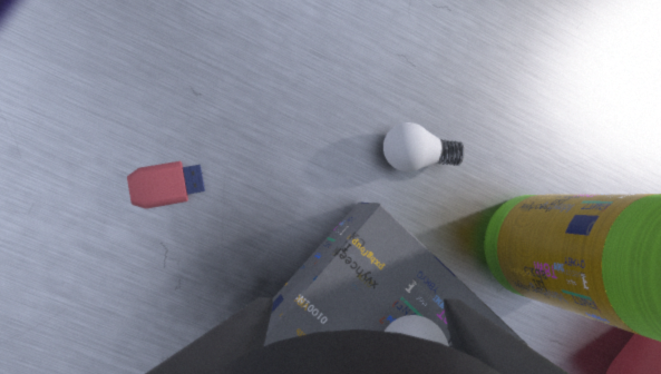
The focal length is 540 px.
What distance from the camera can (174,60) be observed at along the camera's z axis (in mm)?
281

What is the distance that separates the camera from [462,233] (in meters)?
0.312

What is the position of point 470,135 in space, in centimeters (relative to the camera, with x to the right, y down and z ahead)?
(8.2, -3.1, 31.4)

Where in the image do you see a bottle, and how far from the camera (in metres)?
(657, 266), 0.194 metres

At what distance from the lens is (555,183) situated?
0.325 metres

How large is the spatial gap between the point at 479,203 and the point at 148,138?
0.612 feet

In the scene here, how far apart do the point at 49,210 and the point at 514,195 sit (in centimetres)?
25.1

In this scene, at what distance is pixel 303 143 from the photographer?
11.59 inches

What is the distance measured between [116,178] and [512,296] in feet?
0.748

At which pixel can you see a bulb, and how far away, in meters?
[419,148], 0.280 meters

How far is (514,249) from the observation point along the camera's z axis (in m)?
0.282

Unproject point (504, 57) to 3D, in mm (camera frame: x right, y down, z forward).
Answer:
(105, -78, 319)

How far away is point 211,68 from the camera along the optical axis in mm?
285

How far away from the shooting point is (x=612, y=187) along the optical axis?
0.332 m

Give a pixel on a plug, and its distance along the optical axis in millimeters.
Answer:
[164, 184], 271 millimeters

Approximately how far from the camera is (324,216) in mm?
296

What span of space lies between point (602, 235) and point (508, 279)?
84mm
